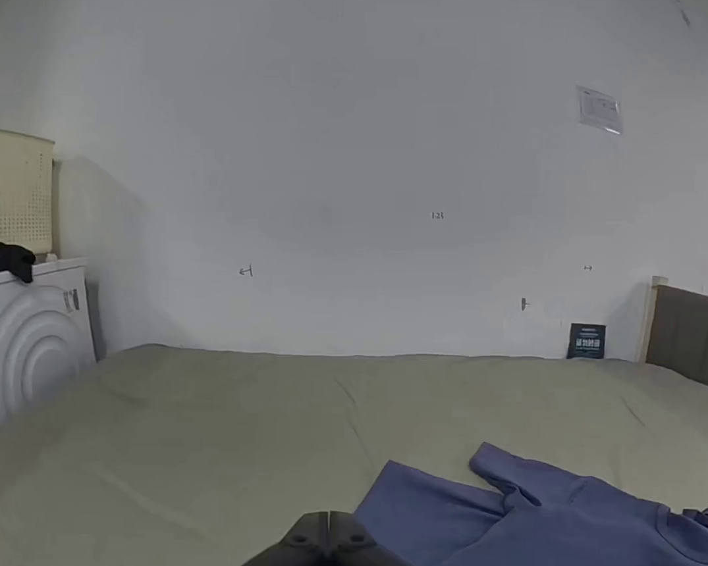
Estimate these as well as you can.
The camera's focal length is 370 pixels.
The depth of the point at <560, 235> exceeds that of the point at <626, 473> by 0.75 m.
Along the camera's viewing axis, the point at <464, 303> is 1.24 m out.
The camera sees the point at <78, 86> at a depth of 1.14 m.
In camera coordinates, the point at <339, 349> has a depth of 1.25 m.
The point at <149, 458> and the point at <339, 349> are 0.79 m apart.
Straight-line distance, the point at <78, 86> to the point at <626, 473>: 2.07 m.
